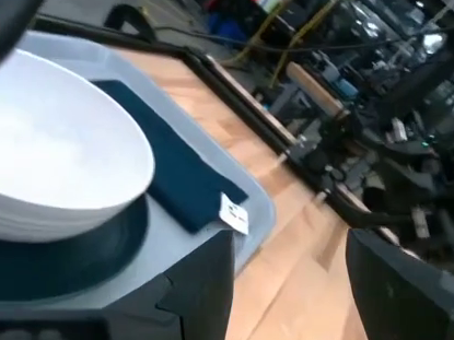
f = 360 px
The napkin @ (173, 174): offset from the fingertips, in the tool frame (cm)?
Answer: The TCP reaches the napkin @ (173, 174) after a tool-frame translation of 11.1 cm to the left, 7.1 cm down and 28.5 cm forward.
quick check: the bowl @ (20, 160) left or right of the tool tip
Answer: Left for the bowl @ (20, 160).
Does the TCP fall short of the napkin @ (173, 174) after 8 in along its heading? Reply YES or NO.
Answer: YES
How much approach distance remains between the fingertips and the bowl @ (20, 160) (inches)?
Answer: Roughly 6.2 in.
